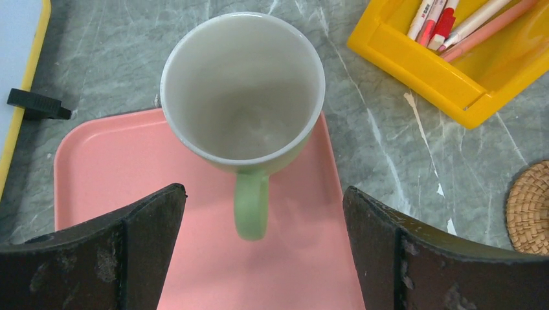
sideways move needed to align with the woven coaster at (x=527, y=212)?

Right: 20.7 cm

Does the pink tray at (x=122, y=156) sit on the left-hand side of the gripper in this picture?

Yes

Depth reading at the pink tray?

23.2 cm

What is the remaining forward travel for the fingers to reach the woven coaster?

2.5 cm

